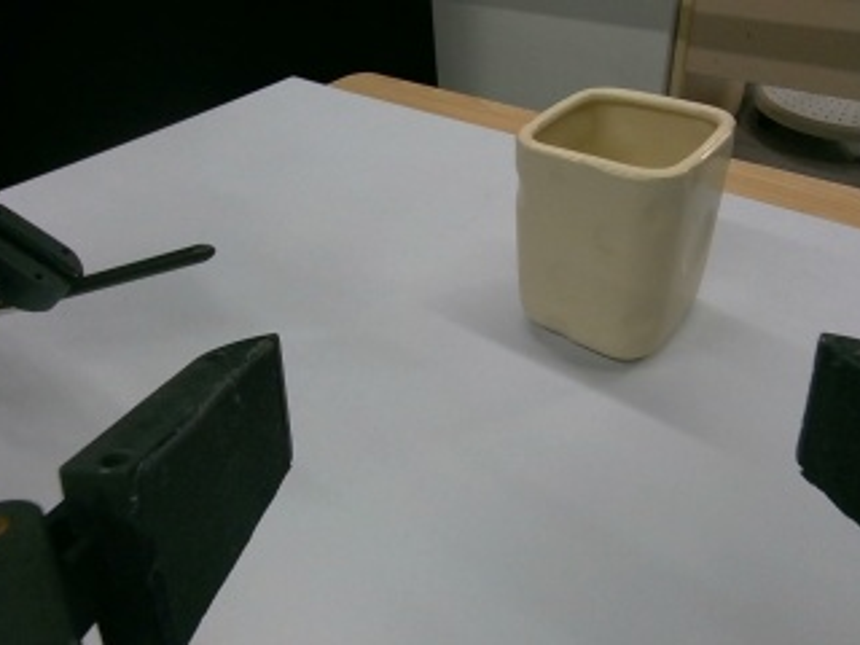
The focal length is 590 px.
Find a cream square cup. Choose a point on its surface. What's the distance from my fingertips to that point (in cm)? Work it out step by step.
Where the fingertips would meet: pixel (536, 367), depth ≈ 11.2 cm
Cream square cup: pixel (619, 143), depth ≈ 30.2 cm
Forward = object depth - fingertip depth = 30.2 - 11.2 = 19.0 cm
Right of the fingertips ≈ 5.8 cm
Down from the fingertips ≈ -10.2 cm
Straight-line distance = sqrt(forward^2 + right^2 + down^2) = sqrt(19.0^2 + 5.8^2 + (-10.2)^2) = 22.3 cm
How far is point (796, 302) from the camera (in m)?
0.33
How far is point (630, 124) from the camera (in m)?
0.29
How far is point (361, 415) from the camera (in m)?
0.28
